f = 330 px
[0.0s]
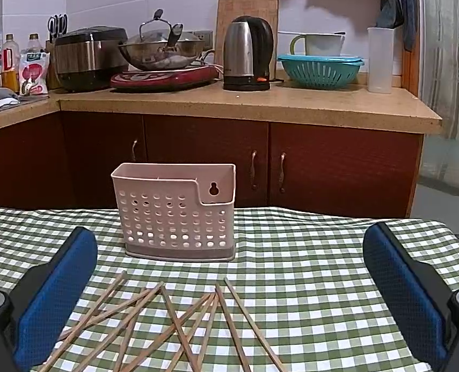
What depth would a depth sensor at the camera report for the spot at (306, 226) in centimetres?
62.0 centimeters
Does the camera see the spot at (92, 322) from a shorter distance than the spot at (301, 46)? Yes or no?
yes
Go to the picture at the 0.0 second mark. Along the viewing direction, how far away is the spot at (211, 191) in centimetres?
53.7 centimeters
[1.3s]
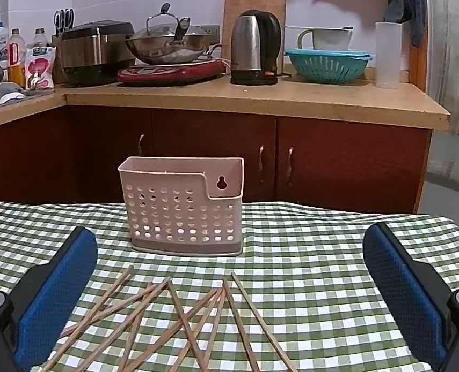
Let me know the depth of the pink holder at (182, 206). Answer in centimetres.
48.6 centimeters
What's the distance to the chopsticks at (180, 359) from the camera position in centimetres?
33.2 centimeters
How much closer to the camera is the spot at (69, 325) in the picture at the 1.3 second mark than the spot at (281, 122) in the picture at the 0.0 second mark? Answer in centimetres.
39.8 centimeters
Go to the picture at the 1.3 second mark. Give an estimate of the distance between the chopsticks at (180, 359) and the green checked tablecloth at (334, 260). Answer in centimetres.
28.6 centimeters
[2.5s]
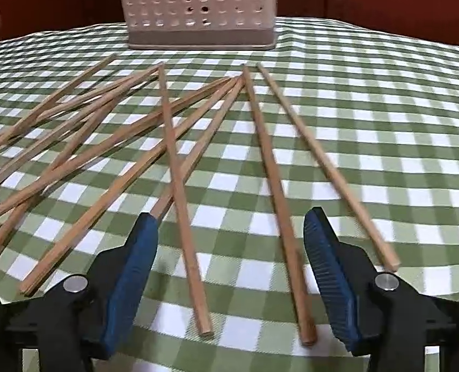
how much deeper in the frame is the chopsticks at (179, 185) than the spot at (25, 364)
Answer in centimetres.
7.4 centimeters
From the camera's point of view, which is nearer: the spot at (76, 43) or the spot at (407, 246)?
the spot at (407, 246)
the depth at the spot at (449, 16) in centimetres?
45.7 centimeters
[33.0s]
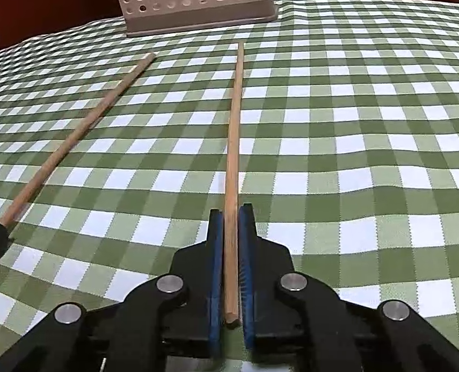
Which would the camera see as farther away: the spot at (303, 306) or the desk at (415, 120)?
the desk at (415, 120)
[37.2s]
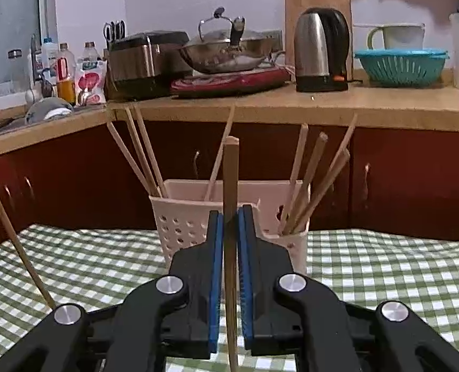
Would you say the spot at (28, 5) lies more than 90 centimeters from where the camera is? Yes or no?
yes
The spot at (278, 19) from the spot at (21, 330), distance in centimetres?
126.8 centimeters
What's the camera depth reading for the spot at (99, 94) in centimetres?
119.1 centimeters
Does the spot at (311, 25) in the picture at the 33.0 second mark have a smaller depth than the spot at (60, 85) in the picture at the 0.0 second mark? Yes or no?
yes
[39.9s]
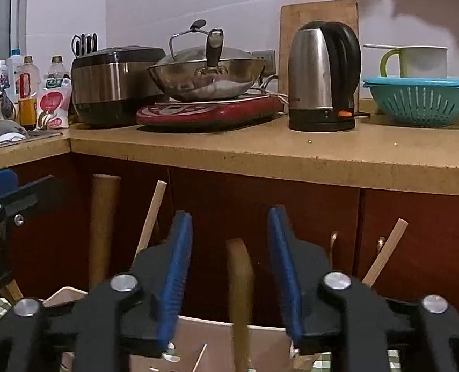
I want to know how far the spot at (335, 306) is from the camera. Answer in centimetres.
7.8 centimeters
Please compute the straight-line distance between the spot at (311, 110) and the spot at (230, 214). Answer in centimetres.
27.1 centimeters
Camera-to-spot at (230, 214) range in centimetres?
58.1 centimeters
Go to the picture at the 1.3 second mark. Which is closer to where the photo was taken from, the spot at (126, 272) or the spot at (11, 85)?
the spot at (126, 272)
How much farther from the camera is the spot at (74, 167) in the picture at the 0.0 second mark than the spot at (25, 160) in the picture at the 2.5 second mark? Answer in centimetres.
87.2 centimeters
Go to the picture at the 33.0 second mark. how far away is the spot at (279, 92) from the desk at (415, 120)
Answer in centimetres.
8.9 centimeters
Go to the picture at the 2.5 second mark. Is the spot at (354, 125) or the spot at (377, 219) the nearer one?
the spot at (377, 219)
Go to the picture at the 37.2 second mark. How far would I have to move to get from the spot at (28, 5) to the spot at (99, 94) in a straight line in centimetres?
76.1 centimeters
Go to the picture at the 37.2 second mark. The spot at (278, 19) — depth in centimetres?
116.0 centimeters
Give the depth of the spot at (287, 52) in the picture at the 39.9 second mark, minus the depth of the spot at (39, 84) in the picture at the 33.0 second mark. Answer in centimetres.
66.3 centimeters
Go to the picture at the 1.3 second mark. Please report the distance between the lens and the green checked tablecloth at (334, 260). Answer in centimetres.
49.9 centimeters
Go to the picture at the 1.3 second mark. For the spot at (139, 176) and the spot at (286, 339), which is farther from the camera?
the spot at (139, 176)
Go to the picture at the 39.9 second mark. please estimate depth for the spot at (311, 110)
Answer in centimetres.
65.1 centimeters
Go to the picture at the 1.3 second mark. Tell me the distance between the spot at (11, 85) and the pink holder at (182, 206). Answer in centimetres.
91.6 centimeters
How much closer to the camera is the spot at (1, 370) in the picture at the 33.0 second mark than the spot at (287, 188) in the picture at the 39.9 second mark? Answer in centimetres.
45.7 centimeters
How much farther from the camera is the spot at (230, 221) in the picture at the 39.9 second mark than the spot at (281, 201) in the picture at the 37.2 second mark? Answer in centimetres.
18.5 centimeters
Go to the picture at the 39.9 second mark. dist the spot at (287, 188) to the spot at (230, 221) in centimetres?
13.3 centimeters
